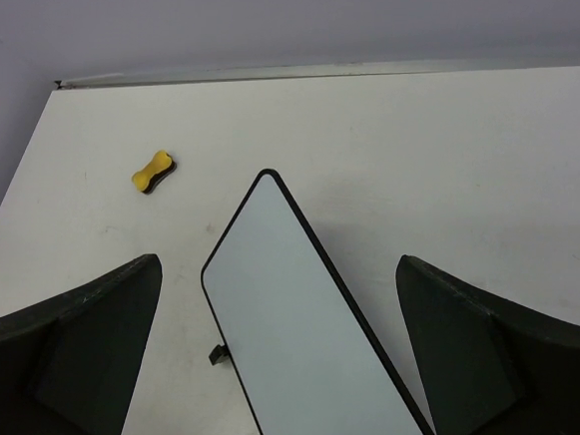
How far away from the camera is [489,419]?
0.275 feet

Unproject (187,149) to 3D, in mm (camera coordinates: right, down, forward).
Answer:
(-165, -110, 623)

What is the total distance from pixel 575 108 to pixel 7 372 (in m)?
0.564

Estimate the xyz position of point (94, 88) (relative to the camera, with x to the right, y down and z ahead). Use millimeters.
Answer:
(-404, -267, 788)

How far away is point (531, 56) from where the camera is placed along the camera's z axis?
499mm

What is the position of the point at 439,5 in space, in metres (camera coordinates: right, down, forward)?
(0.183, -0.260, 0.476)

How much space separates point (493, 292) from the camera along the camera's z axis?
1.370ft

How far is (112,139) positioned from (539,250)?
0.662 metres

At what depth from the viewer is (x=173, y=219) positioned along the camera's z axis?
0.583 meters

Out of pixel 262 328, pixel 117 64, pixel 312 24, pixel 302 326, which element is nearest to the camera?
pixel 302 326

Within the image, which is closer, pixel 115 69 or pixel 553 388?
pixel 553 388

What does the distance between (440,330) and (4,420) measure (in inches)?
3.94

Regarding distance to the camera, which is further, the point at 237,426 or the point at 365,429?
the point at 237,426

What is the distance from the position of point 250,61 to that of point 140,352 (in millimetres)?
610

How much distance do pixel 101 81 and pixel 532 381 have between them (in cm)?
89.3

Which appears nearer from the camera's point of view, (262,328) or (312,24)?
(262,328)

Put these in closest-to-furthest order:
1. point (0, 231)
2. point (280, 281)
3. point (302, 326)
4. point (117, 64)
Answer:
1. point (302, 326)
2. point (280, 281)
3. point (0, 231)
4. point (117, 64)

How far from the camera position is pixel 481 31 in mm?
499

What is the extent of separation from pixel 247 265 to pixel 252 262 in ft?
0.034

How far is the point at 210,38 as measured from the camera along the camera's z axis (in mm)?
622

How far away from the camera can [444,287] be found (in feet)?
0.347

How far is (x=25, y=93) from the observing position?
0.811m

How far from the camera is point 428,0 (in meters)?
0.473
